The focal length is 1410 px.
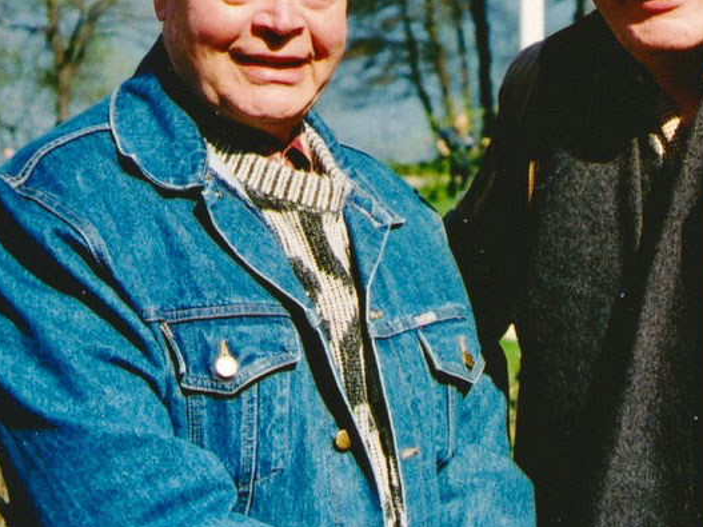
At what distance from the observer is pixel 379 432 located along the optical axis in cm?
195

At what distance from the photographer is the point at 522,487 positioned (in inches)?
83.1

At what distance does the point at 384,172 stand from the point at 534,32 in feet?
22.3

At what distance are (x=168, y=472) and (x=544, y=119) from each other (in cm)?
98

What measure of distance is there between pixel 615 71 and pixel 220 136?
26.8 inches

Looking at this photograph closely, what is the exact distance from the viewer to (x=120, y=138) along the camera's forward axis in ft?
6.20

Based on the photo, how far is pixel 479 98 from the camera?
104ft

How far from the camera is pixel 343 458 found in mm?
1898

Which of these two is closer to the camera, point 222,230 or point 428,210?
point 222,230

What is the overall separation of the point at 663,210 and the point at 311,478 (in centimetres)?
68

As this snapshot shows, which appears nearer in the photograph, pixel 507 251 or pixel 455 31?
pixel 507 251

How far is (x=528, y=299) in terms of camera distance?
228 cm

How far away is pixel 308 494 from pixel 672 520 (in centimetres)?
57

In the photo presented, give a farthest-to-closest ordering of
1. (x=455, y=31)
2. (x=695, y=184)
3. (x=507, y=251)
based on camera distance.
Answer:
(x=455, y=31), (x=507, y=251), (x=695, y=184)

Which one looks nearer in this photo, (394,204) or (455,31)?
(394,204)

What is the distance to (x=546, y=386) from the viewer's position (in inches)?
88.1

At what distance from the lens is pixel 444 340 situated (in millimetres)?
2077

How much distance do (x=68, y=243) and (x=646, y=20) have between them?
2.98ft

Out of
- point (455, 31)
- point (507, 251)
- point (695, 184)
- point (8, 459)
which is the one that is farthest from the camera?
point (455, 31)

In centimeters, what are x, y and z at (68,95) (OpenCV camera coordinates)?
(-652, -394, 3399)

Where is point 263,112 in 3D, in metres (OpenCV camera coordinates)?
(-0.12, -0.21, 1.94)

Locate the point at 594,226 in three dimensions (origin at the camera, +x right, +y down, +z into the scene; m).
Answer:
(0.38, -0.06, 2.21)

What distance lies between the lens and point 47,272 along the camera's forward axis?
1.75 m
